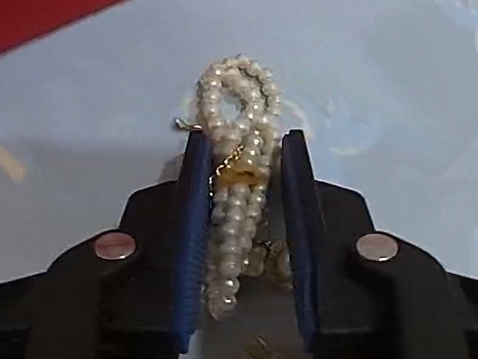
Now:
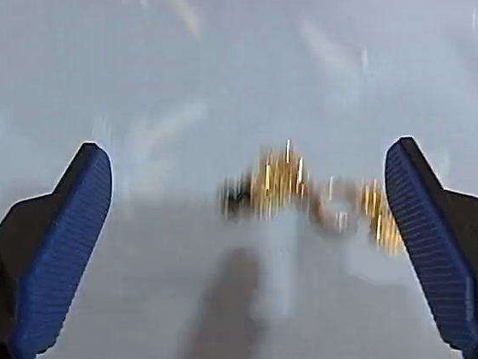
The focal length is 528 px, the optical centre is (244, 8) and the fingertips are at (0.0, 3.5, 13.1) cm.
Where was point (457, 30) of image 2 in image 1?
[414, 11]
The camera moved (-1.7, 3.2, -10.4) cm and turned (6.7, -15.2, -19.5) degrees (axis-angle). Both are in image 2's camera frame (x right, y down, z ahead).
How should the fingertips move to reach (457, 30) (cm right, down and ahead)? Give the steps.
Same point in image 1: (414, 11)
Lens distortion: noticeable, but triangulation still works here
With the camera's turn undone = (414, 11) rotated by (-6.7, 15.2, 19.5) degrees = (564, 168)
Shift in y = 168 - 30 = 138 px
Pixels from centre = 168 - 8 = 160 px
Depth = (focal length · move down - pixels from centre · move ahead) / shift = (528 · 3.2 - 160 · (-10.4)) / 138 = (1689.6 - (-1664)) / 138 = 3353.6 / 138 = 24.3 cm
Right of the camera ≈ 10.4 cm
Down from the camera ≈ 1.1 cm
From the fingertips = (right, down, depth) - fingertips = (10.4, 1.1, 24.3) - (0.0, 3.5, 13.1) = (10.4, -2.4, 11.2) cm
Between the fingers? no
